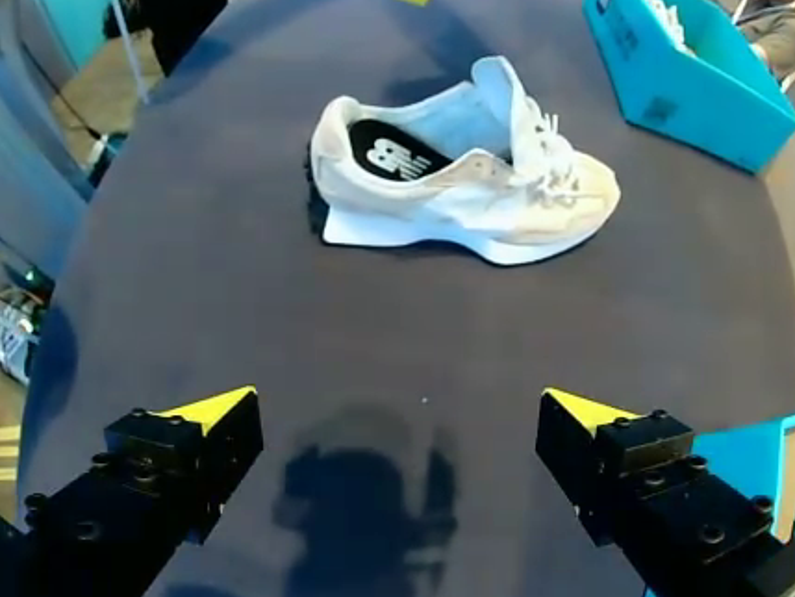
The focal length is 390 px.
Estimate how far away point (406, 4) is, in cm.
53.9
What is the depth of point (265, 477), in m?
0.255
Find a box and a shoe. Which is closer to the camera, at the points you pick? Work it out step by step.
Box: pixel (714, 99), depth ≈ 36.7 cm
Shoe: pixel (467, 167), depth ≈ 26.1 cm
Compare the depths: 26.1 < 36.7
Closer: shoe
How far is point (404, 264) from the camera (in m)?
0.342
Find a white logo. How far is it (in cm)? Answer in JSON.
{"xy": [388, 154], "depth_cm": 30.3}
